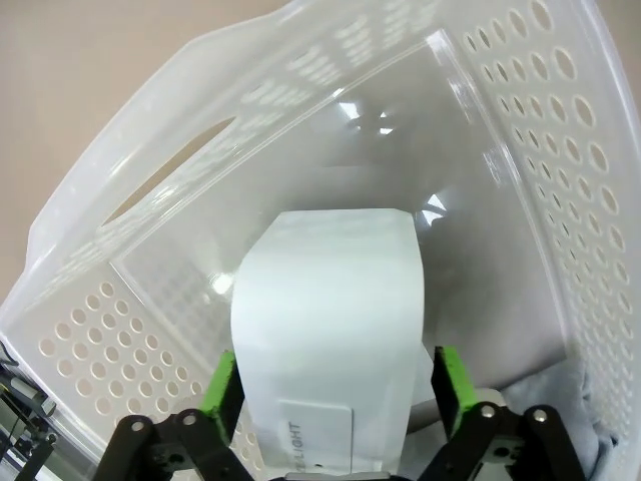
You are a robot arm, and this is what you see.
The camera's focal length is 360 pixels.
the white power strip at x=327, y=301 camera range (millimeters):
85
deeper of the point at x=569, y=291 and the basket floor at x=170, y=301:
basket floor at x=170, y=301
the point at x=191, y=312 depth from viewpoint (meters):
0.179
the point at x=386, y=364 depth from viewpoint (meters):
0.085
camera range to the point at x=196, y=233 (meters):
0.160
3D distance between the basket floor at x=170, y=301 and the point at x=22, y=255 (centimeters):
12.4
